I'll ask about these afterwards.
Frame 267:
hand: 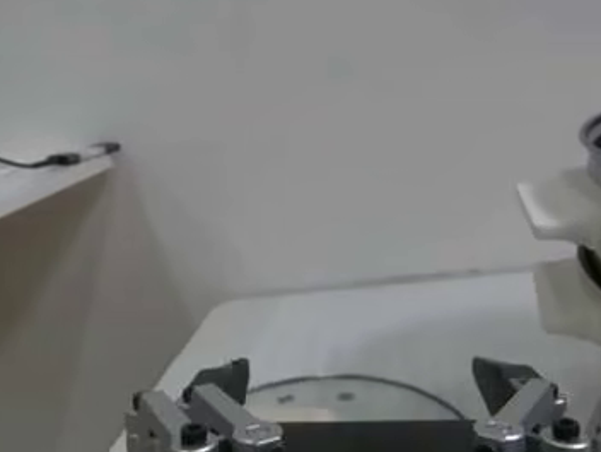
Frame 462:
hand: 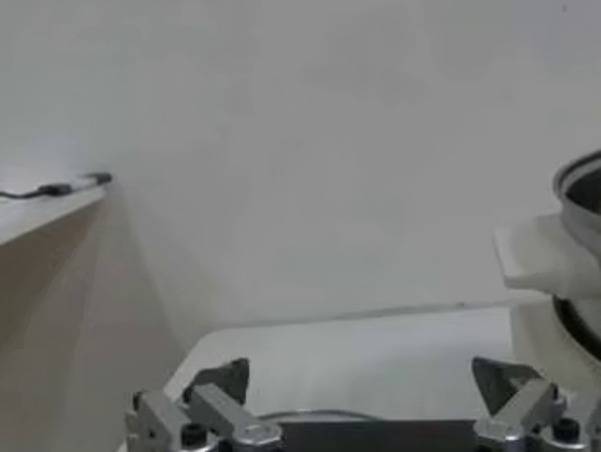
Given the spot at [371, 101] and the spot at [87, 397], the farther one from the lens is the spot at [87, 397].
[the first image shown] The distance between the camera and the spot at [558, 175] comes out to 32cm.
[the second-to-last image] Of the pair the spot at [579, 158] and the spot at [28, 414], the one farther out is the spot at [28, 414].
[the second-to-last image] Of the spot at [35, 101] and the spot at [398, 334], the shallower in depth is the spot at [398, 334].
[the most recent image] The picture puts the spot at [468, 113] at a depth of 61cm.
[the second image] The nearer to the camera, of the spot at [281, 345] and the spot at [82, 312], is the spot at [281, 345].
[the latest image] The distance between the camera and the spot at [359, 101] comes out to 63cm.
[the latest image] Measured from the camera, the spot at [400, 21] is 60cm away.
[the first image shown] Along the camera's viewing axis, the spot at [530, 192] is 32cm out.
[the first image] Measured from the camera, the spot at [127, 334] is 81cm away.
